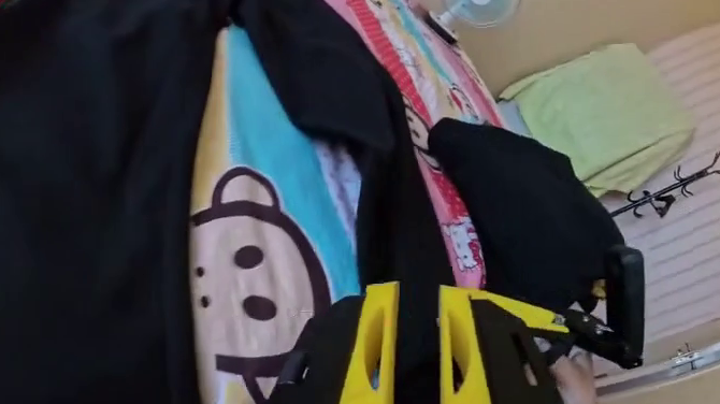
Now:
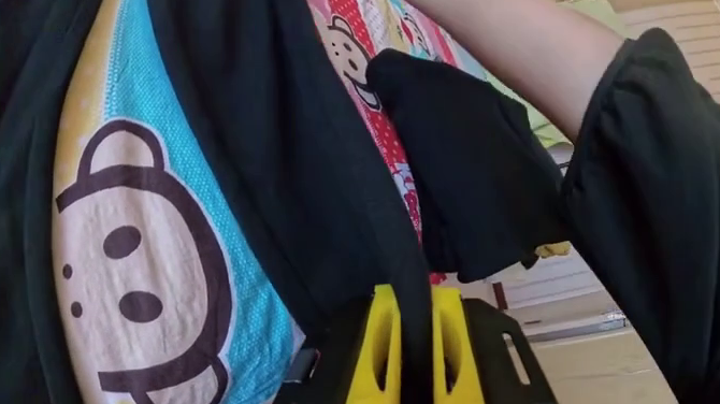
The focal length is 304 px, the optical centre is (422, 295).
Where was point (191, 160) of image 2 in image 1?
[301, 204]
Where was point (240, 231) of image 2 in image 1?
[339, 262]
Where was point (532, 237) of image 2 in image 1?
[587, 278]
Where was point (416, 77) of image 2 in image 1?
[470, 140]
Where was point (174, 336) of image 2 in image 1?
[285, 335]
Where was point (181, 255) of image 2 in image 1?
[294, 274]
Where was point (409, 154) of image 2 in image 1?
[470, 208]
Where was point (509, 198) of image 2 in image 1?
[562, 239]
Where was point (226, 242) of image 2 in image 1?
[329, 269]
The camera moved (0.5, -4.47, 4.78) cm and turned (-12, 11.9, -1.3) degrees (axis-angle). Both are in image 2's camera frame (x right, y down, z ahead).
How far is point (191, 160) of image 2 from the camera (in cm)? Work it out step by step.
Match in image 1: (301, 204)
Lens distortion: too large to triangulate
Estimated depth ≈ 18.5 cm
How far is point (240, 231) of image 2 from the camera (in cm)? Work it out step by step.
Match in image 1: (339, 262)
Lens distortion: too large to triangulate
Estimated depth ≈ 22.1 cm
